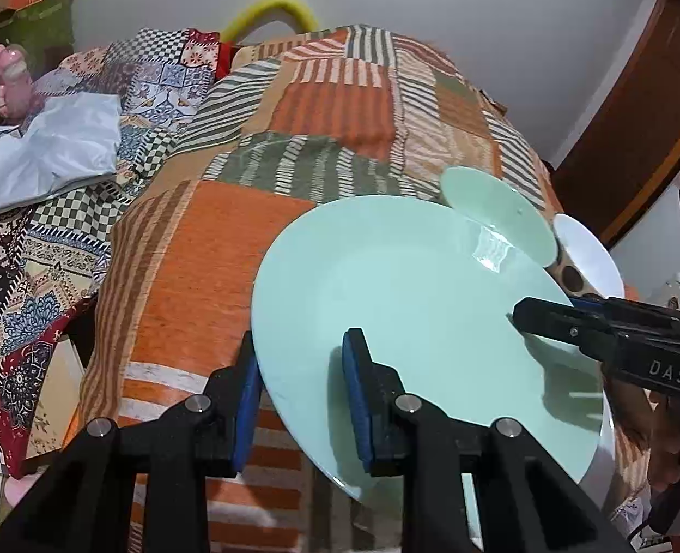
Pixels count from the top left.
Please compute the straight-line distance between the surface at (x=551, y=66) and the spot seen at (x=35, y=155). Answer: I'd say 2.360 metres.
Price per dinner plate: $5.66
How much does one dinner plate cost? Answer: $5.66
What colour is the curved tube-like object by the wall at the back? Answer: Yellow
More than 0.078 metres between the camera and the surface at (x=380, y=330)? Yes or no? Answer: yes
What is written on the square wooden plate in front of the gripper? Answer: The plate in front of the gripper is round and smooth rather than square and wooden, and it has no writing on it.
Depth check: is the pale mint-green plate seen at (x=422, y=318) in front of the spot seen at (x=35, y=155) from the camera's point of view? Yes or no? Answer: yes
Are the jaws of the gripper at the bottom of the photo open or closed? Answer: The jaws are open, with a gap between them.
